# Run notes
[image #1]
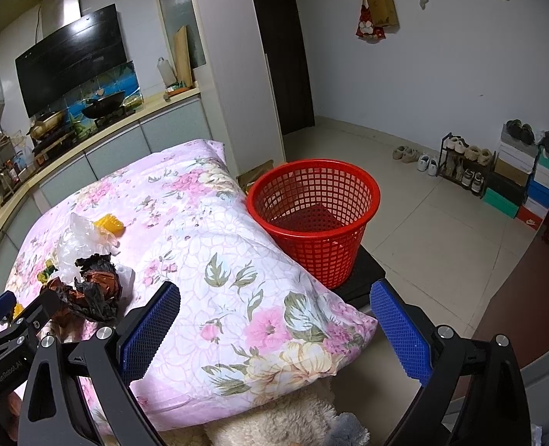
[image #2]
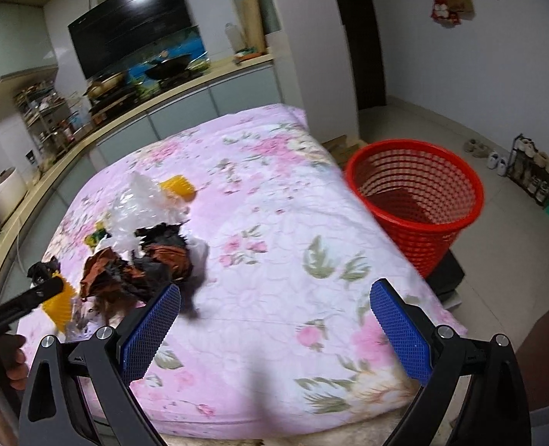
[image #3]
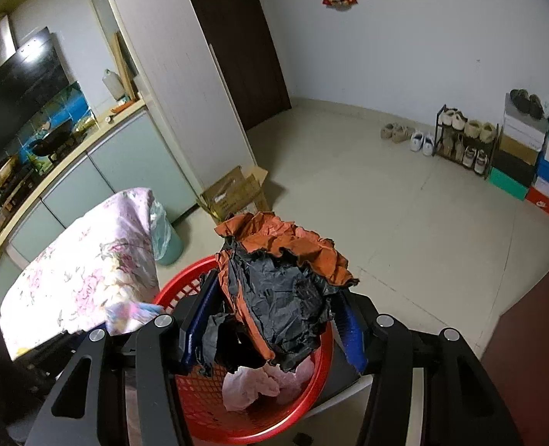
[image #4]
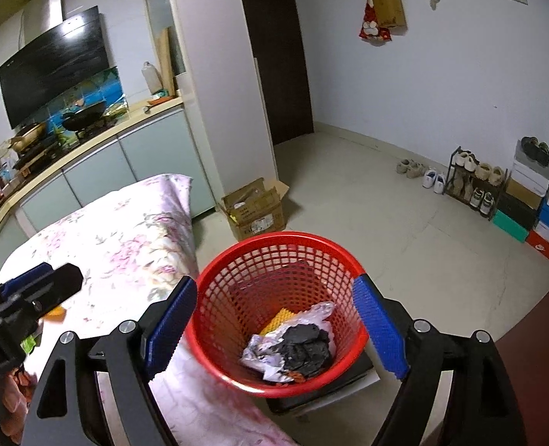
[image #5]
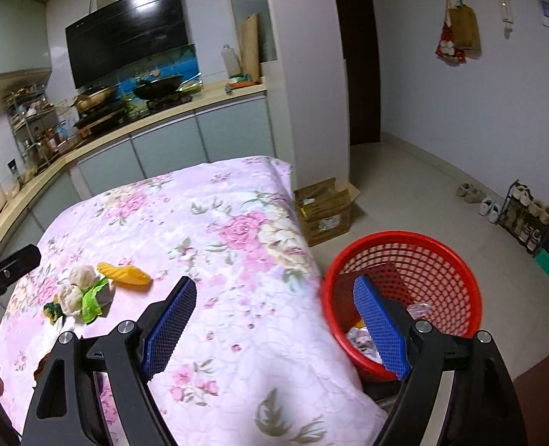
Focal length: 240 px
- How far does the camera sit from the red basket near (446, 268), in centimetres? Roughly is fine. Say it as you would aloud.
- twenty-six centimetres
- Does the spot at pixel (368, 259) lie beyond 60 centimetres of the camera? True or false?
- false
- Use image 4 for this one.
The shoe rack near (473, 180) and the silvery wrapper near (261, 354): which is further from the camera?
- the shoe rack
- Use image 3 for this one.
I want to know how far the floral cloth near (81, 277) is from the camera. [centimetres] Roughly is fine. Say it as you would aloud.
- twenty-nine centimetres
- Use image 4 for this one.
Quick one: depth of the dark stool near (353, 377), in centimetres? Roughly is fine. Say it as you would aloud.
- thirty-two centimetres
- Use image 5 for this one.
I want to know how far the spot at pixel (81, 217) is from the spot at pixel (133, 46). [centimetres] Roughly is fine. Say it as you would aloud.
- one hundred thirty-one centimetres
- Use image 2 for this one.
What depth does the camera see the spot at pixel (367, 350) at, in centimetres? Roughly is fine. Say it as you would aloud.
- fourteen centimetres
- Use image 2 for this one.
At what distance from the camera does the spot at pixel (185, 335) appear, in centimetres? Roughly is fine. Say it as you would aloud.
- eighteen centimetres
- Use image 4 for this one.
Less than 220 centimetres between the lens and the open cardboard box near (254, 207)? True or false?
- true
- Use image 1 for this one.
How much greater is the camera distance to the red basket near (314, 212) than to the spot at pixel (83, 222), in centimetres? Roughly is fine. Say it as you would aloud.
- twenty-three centimetres
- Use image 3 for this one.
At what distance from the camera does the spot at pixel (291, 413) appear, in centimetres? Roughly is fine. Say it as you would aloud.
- fourteen centimetres
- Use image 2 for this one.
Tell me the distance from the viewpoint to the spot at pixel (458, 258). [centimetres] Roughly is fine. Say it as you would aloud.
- eighty-one centimetres
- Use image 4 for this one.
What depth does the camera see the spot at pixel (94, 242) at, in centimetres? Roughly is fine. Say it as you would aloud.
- thirty-five centimetres
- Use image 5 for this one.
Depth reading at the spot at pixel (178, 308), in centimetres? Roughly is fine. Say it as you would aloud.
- nine centimetres
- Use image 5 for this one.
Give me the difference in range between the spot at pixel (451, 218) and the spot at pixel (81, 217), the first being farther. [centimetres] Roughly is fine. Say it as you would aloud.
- seventy-five centimetres
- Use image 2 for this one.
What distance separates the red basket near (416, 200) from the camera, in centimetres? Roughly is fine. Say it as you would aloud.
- thirty-nine centimetres
